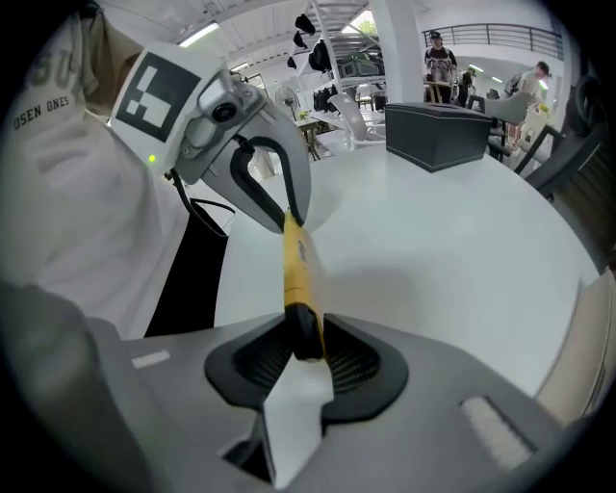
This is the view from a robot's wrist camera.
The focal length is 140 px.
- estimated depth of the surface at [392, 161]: 23.1 centimeters.
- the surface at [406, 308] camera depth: 9.9 centimeters.
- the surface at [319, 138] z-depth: 249.4 centimeters.
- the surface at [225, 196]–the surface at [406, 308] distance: 18.9 centimeters.
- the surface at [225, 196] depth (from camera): 12.3 centimeters.
